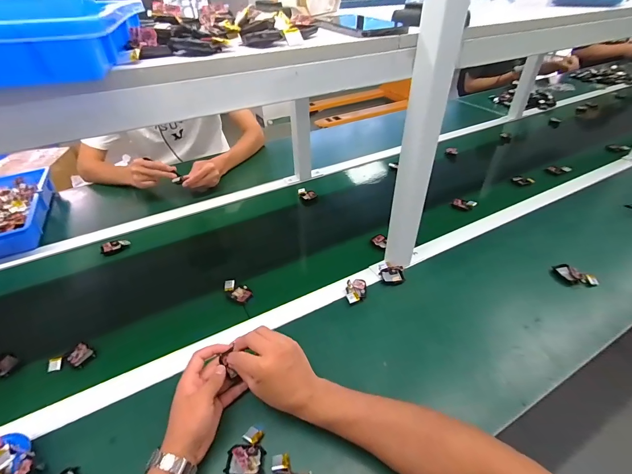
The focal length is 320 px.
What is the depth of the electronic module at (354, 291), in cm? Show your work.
Endpoints: (356, 278), (356, 303)
True span ≈ 4.7 cm
Span in the image = 303 - 278 = 25 px
Distance from the camera = focal length · true span / span in the image = 320 · 4.7 / 25 = 60.2 cm
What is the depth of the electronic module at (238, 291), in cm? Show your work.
Endpoints: (224, 282), (252, 297)
True span ≈ 6.2 cm
Span in the image = √((252 - 224)² + (297 - 282)²) = 32 px
Distance from the camera = focal length · true span / span in the image = 320 · 6.2 / 32 = 62.0 cm
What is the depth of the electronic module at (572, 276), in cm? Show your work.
Endpoints: (551, 267), (596, 286)
True span ≈ 9.6 cm
Span in the image = √((596 - 551)² + (286 - 267)²) = 49 px
Distance from the camera = focal length · true span / span in the image = 320 · 9.6 / 49 = 62.7 cm
